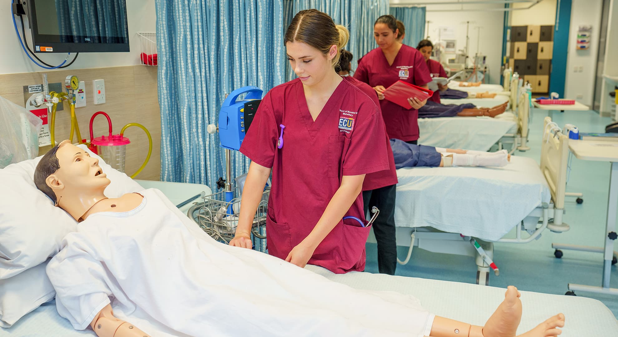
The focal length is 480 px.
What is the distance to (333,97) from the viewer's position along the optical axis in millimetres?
1682

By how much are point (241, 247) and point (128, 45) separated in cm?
149

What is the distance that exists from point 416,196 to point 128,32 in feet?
5.98

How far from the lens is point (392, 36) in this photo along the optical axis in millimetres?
3188

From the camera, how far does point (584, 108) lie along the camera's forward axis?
14.8ft

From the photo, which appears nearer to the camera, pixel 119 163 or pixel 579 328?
pixel 579 328

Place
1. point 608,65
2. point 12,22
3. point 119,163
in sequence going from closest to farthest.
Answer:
point 12,22 → point 119,163 → point 608,65

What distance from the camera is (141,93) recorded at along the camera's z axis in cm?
278

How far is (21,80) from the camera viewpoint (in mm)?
2012

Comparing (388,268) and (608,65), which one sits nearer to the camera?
(388,268)

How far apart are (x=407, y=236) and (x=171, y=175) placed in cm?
144

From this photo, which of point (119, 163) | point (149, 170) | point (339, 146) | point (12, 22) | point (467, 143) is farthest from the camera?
point (467, 143)

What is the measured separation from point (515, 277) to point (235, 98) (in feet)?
6.58

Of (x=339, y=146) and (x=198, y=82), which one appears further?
(x=198, y=82)

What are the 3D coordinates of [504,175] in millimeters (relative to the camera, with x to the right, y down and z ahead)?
(1099, 41, 2670)

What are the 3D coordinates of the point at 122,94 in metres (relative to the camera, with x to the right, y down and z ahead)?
(-1.03, -0.41, 2.63)

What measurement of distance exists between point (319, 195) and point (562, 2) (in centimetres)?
1011

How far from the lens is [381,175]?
234 centimetres

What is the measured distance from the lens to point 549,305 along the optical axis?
157 centimetres

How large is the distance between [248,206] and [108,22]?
1.33 m

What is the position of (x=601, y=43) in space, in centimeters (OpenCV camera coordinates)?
(569, -243, 924)

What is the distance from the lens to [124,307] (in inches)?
55.4

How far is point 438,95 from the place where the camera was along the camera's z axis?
5.27 metres
